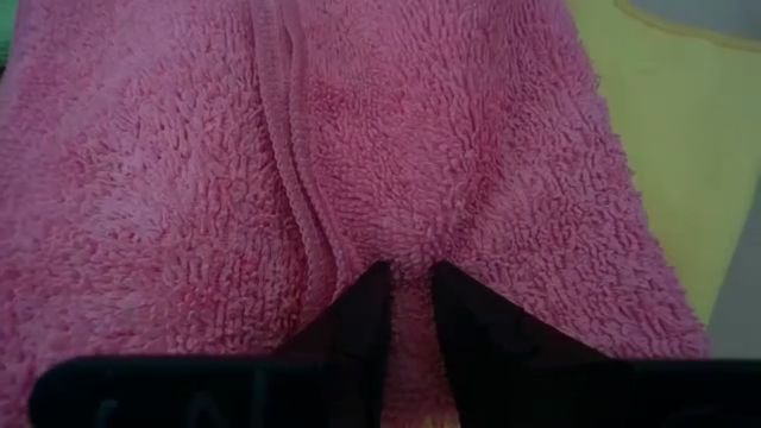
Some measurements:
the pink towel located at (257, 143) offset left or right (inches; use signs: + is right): -2
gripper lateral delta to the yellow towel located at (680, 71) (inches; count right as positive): +4
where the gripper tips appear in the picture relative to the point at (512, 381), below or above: above
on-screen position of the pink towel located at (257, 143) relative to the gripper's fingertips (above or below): above
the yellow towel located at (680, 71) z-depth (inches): 5
